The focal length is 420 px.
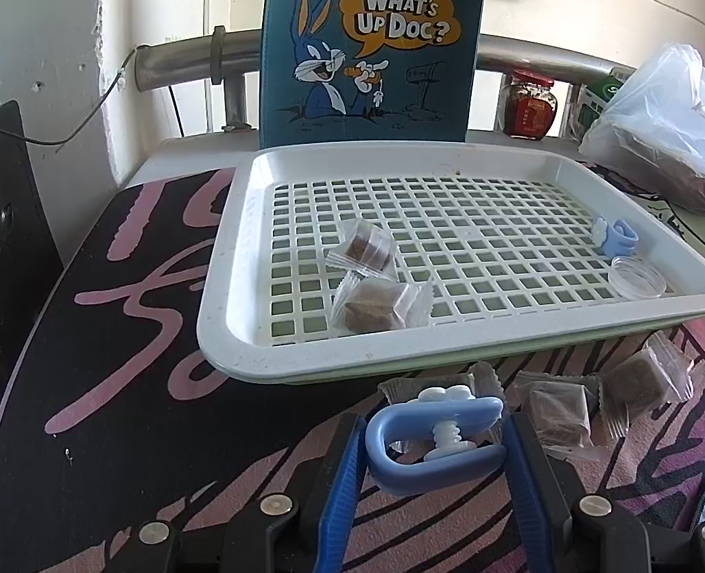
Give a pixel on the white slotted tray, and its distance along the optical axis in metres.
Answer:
(230,337), 0.161 metres

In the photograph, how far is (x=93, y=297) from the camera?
238mm

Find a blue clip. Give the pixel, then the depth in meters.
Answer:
(437, 452), 0.105 meters

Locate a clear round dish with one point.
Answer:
[638, 275]

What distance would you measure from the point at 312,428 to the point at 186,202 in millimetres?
252

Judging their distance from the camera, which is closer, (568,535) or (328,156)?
(568,535)

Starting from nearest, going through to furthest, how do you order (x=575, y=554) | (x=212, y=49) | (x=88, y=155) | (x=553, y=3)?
(x=575, y=554), (x=88, y=155), (x=212, y=49), (x=553, y=3)

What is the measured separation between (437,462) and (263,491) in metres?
0.078

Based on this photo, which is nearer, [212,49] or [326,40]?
[326,40]

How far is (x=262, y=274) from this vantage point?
0.236 metres

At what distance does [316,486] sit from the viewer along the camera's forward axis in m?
0.085

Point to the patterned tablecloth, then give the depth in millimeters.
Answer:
[167, 460], 152 millimeters

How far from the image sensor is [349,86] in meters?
0.454

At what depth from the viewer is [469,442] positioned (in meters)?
0.108

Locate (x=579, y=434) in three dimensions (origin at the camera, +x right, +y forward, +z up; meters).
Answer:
(0.086, 0.138, -0.057)

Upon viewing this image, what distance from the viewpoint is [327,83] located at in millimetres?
447

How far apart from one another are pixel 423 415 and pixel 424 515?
2.04 inches

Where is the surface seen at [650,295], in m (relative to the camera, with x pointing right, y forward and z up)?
(0.186, 0.217, -0.003)

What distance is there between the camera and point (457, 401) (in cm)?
11.3

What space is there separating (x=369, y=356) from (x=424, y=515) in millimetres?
62

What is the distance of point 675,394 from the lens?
0.145 m
